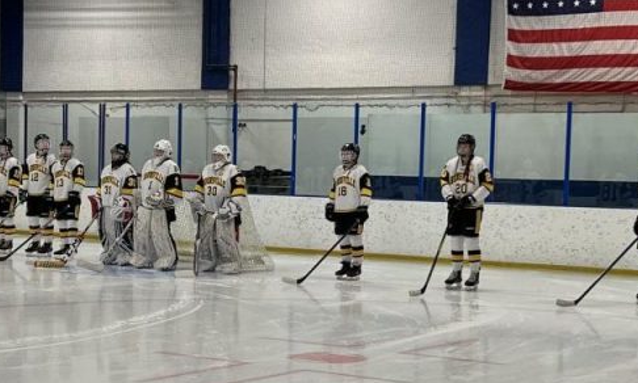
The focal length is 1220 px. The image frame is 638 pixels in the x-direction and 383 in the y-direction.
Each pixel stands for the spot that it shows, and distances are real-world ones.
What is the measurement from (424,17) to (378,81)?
1.23 metres

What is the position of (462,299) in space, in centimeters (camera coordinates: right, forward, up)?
(131, 1117, -99)

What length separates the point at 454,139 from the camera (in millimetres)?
16332

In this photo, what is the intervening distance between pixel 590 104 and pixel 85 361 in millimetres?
11847

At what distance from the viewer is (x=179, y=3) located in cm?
2132

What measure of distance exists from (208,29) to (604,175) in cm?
836

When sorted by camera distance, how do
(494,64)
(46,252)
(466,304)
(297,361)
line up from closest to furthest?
(297,361), (466,304), (46,252), (494,64)

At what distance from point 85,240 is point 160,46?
4814mm

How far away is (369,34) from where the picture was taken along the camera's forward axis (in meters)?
19.4

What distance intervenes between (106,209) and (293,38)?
7.15m

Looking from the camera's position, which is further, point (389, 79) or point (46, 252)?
point (389, 79)

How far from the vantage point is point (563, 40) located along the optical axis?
57.2 ft

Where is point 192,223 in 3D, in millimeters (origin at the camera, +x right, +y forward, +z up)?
(-1455, 14001, -369)

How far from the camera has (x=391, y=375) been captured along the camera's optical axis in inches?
268

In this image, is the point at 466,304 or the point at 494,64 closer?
the point at 466,304

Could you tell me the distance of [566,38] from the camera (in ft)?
57.1

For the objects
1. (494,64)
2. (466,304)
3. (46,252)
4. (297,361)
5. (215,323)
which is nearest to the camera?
(297,361)

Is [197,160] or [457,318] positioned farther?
[197,160]

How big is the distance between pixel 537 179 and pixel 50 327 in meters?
8.33

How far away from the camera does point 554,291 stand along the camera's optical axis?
12110mm

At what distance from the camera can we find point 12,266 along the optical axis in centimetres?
1342

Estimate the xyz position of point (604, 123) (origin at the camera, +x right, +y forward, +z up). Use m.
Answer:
(3.54, 15.21, 0.84)

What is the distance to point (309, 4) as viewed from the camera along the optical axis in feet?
65.6
